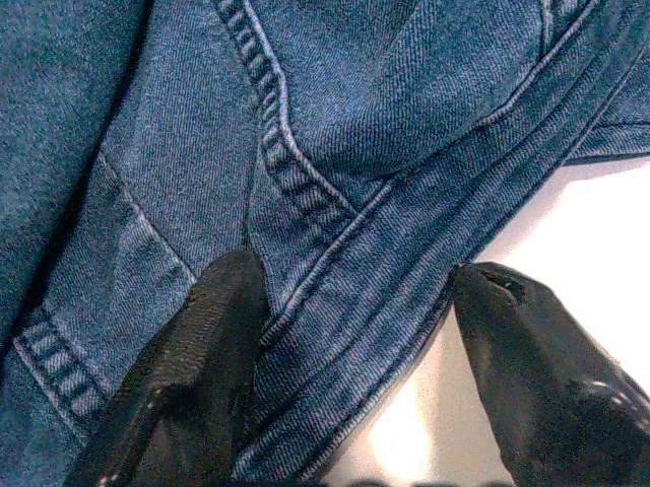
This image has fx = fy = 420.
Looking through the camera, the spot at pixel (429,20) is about 3.1 inches away.
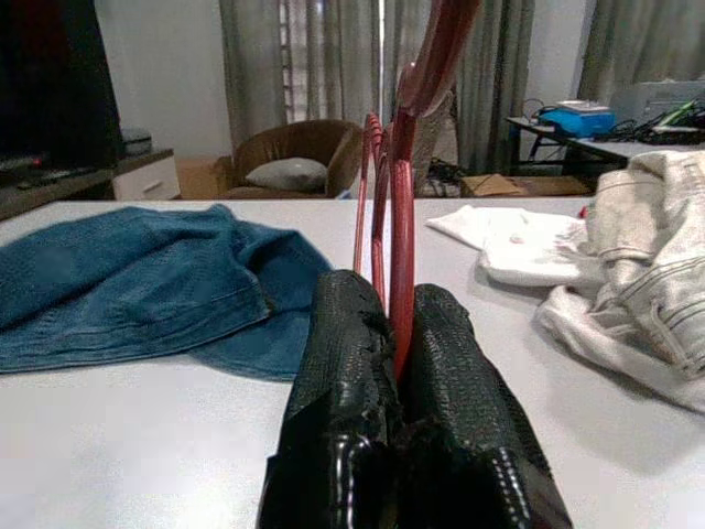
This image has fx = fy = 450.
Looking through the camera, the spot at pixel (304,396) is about 2.5 inches away.
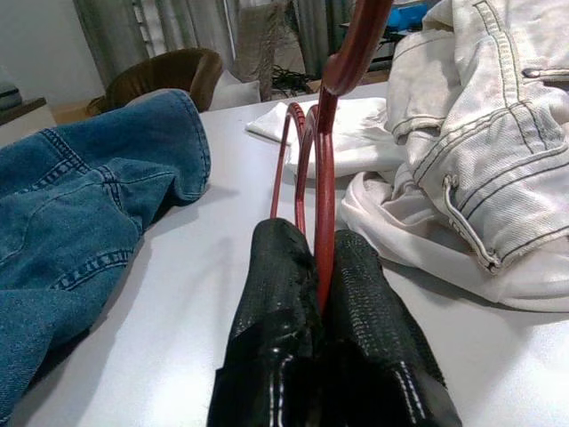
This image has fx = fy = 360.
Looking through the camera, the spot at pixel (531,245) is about 5.9 inches away.
